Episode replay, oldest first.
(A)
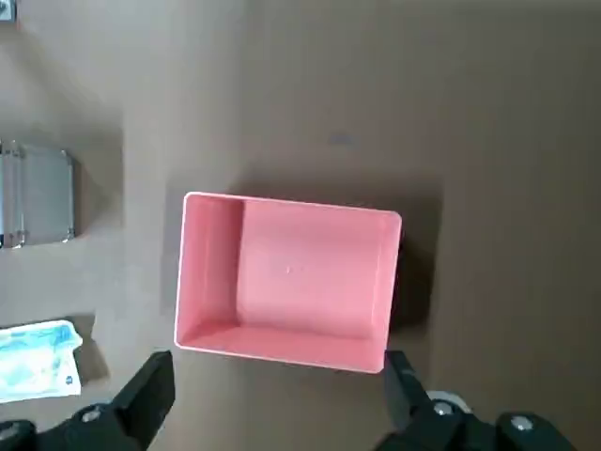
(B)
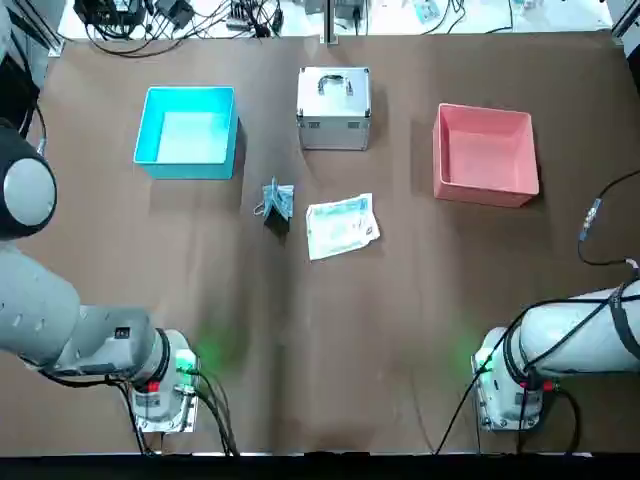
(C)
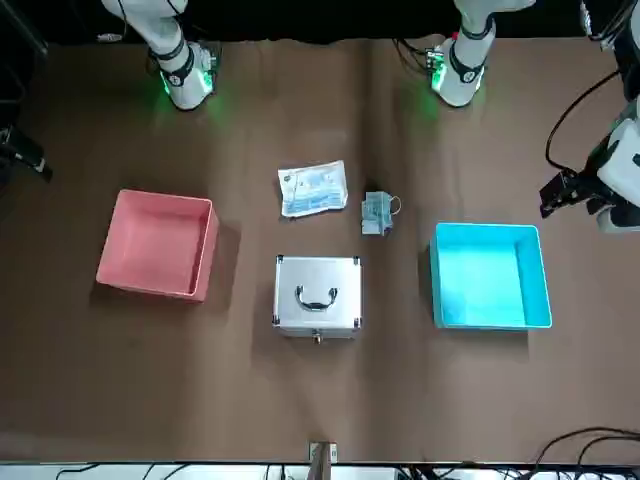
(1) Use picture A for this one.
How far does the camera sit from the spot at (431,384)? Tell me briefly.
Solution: I'd estimate 0.631m.
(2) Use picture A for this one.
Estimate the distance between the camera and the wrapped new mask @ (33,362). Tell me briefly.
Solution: 0.661m.
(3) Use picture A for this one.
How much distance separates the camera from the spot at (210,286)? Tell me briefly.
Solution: Roughly 0.643m from the viewpoint.
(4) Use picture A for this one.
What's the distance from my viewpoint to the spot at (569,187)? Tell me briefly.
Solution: I'd say 0.591m.
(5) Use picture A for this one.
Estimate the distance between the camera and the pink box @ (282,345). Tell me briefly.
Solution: Around 0.580m.
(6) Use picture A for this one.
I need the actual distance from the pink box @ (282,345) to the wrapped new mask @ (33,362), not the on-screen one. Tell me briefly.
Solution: 0.471m
